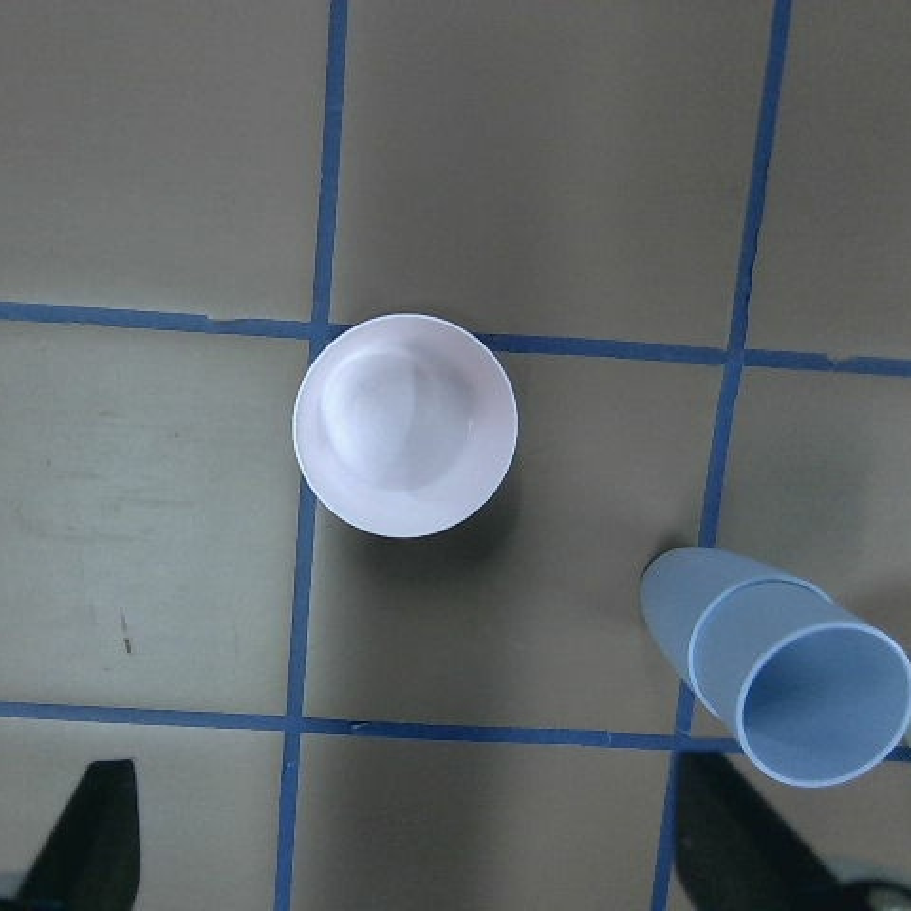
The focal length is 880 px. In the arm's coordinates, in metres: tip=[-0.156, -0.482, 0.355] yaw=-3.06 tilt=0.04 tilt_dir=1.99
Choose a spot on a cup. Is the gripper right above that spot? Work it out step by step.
Cup: at (813, 687)
Spot straight below the gripper: (345, 470)
Offset right in the picture ≈ 0.224 m
Offset up in the picture ≈ -0.094 m
Picture right, in the arm's axes = (cos(yaw), sin(yaw)) = (cos(-3.06), sin(-3.06)) = (-0.997, -0.082)
Picture up, in the arm's axes = (-sin(yaw), cos(yaw)) = (0.082, -0.997)
Move = offset right × picture right + offset up × picture up = 0.224 × (-0.997, -0.082) + (-0.094) × (0.082, -0.997) = (-0.231, 0.075) m
Target = tip + move = (-0.156, -0.482) + (-0.231, 0.075) = (-0.387, -0.407) m
Length of the move = √((-0.231)² + 0.075²) = 0.243 m
Lined up (within 0.02 m)? 0.243 ≥ 0.02, so no
